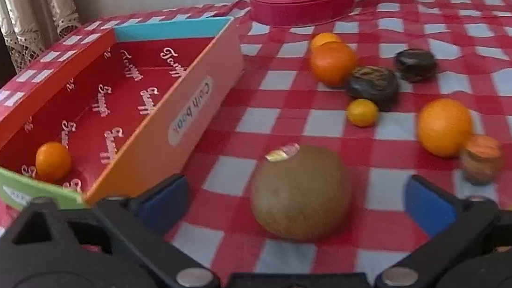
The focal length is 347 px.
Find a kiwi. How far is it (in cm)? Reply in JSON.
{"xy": [300, 191], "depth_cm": 16.9}
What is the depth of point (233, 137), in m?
0.268
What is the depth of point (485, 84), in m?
0.282
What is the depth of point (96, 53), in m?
0.342
